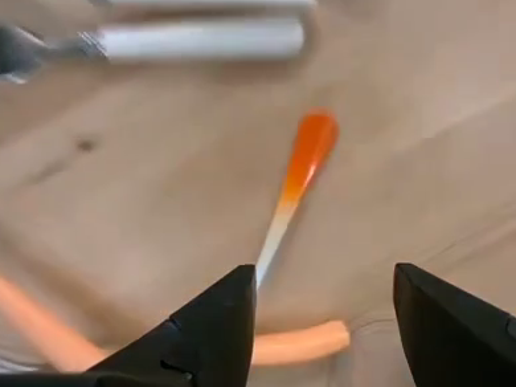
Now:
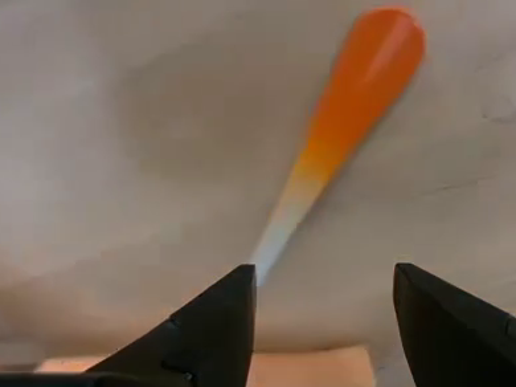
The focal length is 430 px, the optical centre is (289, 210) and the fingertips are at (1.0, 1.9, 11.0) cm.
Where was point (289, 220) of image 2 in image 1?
[278, 233]
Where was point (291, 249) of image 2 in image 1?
[281, 252]
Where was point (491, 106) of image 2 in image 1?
[389, 149]
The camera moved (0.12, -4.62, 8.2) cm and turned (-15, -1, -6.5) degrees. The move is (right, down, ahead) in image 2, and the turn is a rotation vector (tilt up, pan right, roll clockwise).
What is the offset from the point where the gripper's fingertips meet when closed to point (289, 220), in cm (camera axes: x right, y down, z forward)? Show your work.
Same point in image 1: (278, 233)
Lens distortion: small
Corrected for the turn = (278, 233) rotated by (15, 1, 6.5) degrees = (289, 118)
Parallax in y = 118 - 220 = -102 px
Pixels from centre = 118 - 210 = -92 px
Depth = (focal length * move down - pixels from centre * move ahead) / parallax = (430 * (-4.62) - (-92) * 8.2) / (-102) = (-1986.6 - (-754.4)) / (-102) = -1232.2 / (-102) = 12.1 cm
Right of the camera = (x - centre x) * depth / focal length = (289 - 289) * 12.1 / 430 = 0.0 cm
Down from the camera = (y - centre y) * depth / focal length = (220 - 210) * 12.1 / 430 = 0.3 cm
From the fingertips = (right, down, depth) - fingertips = (0.0, 0.3, 12.1) - (1.0, 1.9, 11.0) = (-1.0, -1.6, 1.1) cm
If I closed now, would that point be between the fingertips? no
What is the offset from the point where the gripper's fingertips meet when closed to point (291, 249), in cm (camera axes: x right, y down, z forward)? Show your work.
Same point in image 1: (281, 252)
Lens distortion: small
Corrected for the turn = (281, 252) rotated by (15, 1, 6.5) degrees = (290, 138)
Parallax in y = 138 - 249 = -111 px
Pixels from centre = 138 - 210 = -72 px
Depth = (focal length * move down - pixels from centre * move ahead) / parallax = (430 * (-4.62) - (-72) * 8.2) / (-111) = (-1986.6 - (-590.4)) / (-111) = -1396.2 / (-111) = 12.6 cm
Right of the camera = (x - centre x) * depth / focal length = (291 - 289) * 12.6 / 430 = 0.1 cm
Down from the camera = (y - centre y) * depth / focal length = (249 - 210) * 12.6 / 430 = 1.1 cm
From the fingertips = (right, down, depth) - fingertips = (0.1, 1.1, 12.6) - (1.0, 1.9, 11.0) = (-0.9, -0.8, 1.6) cm
If I closed now, would that point be between the fingertips? no
